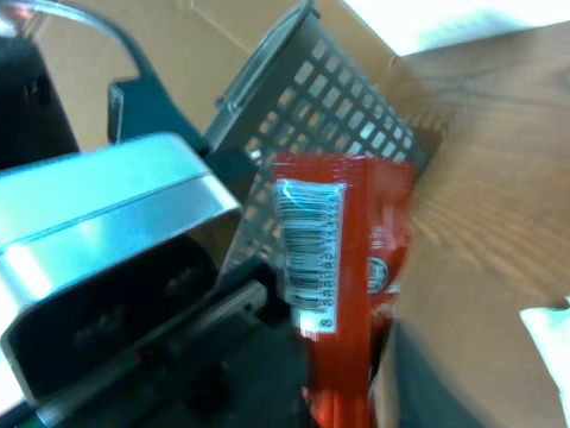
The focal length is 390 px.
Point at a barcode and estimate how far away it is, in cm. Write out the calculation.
Position in the image: (310, 201)
Edges: (300, 328), (309, 184)
Size in the image = sqrt((309 - 300)**2 + (328 - 184)**2) = 144 px
Physical size ~ 3.0 cm
Depth = focal length * physical size / size in the image = 390 * 3.0 / 144 = 8.1 cm
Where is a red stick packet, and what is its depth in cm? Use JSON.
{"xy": [341, 195], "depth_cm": 7.6}
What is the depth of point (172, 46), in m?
0.81
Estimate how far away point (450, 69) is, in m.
0.69
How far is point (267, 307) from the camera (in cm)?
14.4
